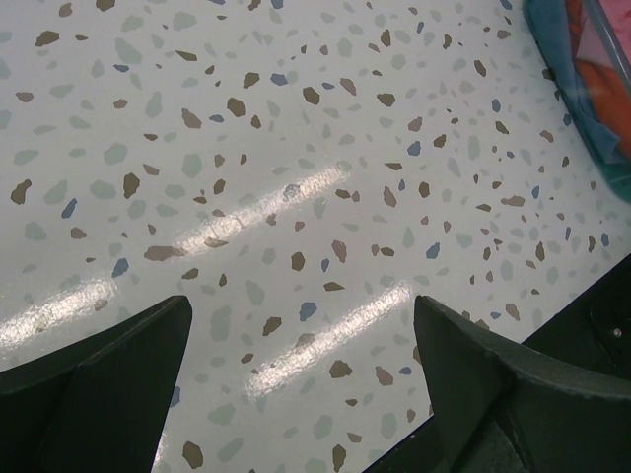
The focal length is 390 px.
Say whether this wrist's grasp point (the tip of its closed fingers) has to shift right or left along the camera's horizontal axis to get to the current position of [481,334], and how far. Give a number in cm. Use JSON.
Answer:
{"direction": "right", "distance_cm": 5.1}

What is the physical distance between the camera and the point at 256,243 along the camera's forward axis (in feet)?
1.053

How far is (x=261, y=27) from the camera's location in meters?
0.355

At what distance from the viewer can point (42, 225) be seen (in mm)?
279

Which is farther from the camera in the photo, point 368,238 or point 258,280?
point 368,238

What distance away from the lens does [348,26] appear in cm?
38.3

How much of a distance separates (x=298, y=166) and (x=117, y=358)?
269 mm

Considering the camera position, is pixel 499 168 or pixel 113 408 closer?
pixel 113 408

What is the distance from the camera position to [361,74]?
1.237 feet

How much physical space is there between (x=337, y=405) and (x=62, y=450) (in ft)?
0.885

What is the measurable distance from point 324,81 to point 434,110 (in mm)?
118

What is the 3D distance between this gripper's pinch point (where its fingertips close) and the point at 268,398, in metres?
0.188

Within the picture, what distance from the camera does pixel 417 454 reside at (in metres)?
0.328

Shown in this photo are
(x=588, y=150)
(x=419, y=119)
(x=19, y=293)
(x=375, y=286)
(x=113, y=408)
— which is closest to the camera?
(x=113, y=408)

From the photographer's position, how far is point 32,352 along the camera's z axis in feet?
0.868

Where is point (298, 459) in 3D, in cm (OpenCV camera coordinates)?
(-1.9, 17.4, 30.2)

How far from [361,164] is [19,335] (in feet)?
0.981

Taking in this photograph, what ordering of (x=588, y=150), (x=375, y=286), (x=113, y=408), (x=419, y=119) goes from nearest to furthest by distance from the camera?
1. (x=113, y=408)
2. (x=375, y=286)
3. (x=419, y=119)
4. (x=588, y=150)

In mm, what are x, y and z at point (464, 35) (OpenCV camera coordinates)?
(159, -227, 424)

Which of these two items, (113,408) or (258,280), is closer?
(113,408)

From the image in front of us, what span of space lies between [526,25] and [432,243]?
307 mm

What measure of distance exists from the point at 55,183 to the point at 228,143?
0.134 m

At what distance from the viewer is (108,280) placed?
0.286 meters

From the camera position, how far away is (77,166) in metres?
0.292

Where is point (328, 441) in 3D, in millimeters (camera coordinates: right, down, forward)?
(6, 164, 310)

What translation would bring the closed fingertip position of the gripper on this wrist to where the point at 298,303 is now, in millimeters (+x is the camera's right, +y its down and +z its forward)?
(-12, 29, 174)

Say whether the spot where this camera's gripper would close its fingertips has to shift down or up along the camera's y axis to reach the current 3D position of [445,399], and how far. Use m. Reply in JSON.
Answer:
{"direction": "down", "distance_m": 0.022}
